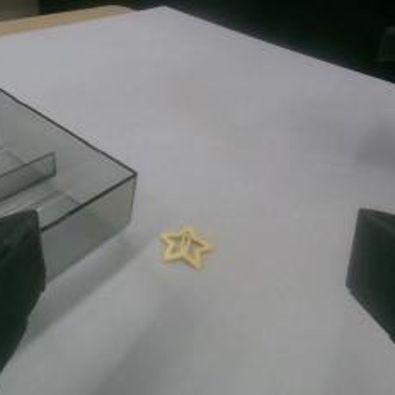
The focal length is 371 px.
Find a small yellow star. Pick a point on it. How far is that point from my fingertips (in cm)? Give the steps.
Where the fingertips would meet: at (191, 229), depth ≈ 11.4 cm
Small yellow star: at (186, 247), depth ≈ 20.3 cm
Ahead = object depth - fingertip depth = 20.3 - 11.4 = 8.9 cm
Right of the fingertips ≈ 0.5 cm
Down from the fingertips ≈ 1.6 cm
Total distance = sqrt(ahead^2 + right^2 + down^2) = sqrt(8.9^2 + 0.5^2 + 1.6^2) = 9.1 cm
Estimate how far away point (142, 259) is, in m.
0.195
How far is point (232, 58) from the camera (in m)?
0.441
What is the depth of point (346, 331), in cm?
17.9
